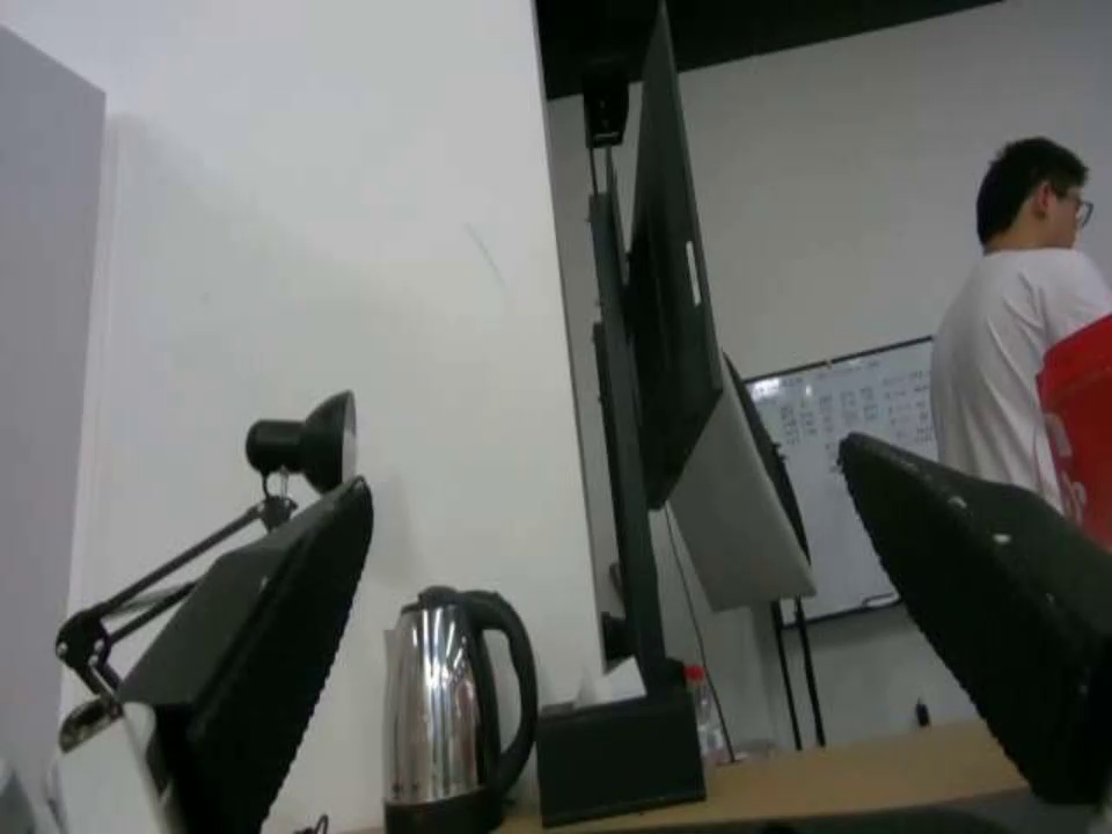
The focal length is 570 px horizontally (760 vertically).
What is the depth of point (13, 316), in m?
0.804
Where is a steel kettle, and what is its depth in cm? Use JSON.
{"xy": [450, 774], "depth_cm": 68.4}
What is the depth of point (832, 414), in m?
2.754
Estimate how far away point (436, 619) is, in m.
0.738
